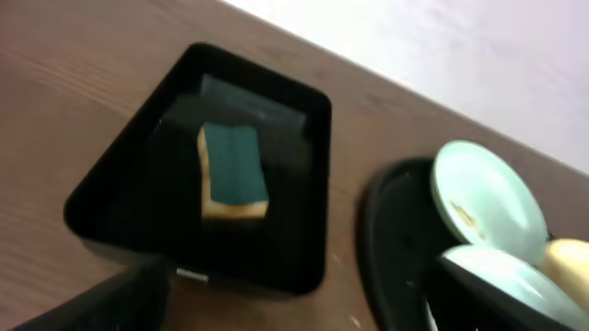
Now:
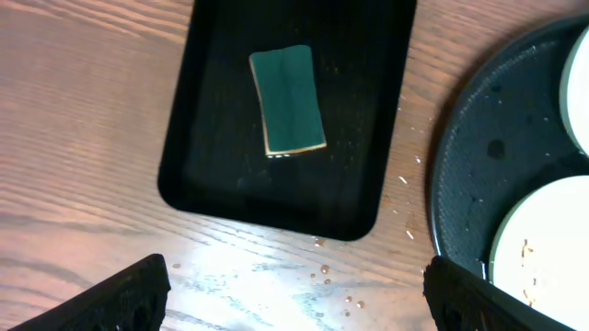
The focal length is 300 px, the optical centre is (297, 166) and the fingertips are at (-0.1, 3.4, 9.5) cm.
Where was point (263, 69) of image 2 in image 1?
[213, 136]
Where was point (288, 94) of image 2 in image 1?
[235, 156]
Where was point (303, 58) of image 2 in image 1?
[250, 135]
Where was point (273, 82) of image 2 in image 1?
[222, 146]
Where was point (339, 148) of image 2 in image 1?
[275, 226]
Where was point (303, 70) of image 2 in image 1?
[249, 144]
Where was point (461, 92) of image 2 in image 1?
[367, 201]
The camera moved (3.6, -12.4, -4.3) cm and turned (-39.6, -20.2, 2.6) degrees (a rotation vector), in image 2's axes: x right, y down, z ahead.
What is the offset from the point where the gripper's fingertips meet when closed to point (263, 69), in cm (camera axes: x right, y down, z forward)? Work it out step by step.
Same point in image 1: (213, 136)
Lens distortion: small
With the camera's turn undone = (213, 136) rotated by (39.6, 20.2, -2.6) degrees = (307, -128)
Disparity in y = -128 - 69 = -197 px
Pixels from centre = -128 - 166 = -294 px
Depth = (focal length * move down - pixels from centre * move ahead) / disparity = (300 * (-12.4) - (-294) * (-4.3)) / (-197) = (-3720 - 1264.2) / (-197) = -4984.2 / (-197) = 25.3 cm
Right of the camera = (x - centre x) * depth / focal length = (263 - 297) * 25.3 / 300 = -2.9 cm
Down from the camera = (y - centre y) * depth / focal length = (69 - 166) * 25.3 / 300 = -8.2 cm
Offset = (right, down, depth) - fingertips = (-2.9, -8.2, 25.3) - (-0.1, 3.4, 9.5) = (-2.8, -11.6, 15.8) cm
Between the fingers? no
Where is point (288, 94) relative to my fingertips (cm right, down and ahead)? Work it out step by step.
Same point in image 1: (235, 156)
Lens distortion: small
With the camera's turn undone = (235, 156) rotated by (39.6, 20.2, -2.6) degrees = (338, -99)
Disparity in y = -99 - 94 = -193 px
Pixels from centre = -99 - 166 = -265 px
Depth = (focal length * move down - pixels from centre * move ahead) / disparity = (300 * (-12.4) - (-265) * (-4.3)) / (-193) = (-3720 - 1139.5) / (-193) = -4859.5 / (-193) = 25.2 cm
Right of the camera = (x - centre x) * depth / focal length = (288 - 297) * 25.2 / 300 = -0.8 cm
Down from the camera = (y - centre y) * depth / focal length = (94 - 166) * 25.2 / 300 = -6.0 cm
Offset = (right, down, depth) - fingertips = (-0.8, -6.0, 25.2) - (-0.1, 3.4, 9.5) = (-0.7, -9.4, 15.7) cm
Between the fingers? no
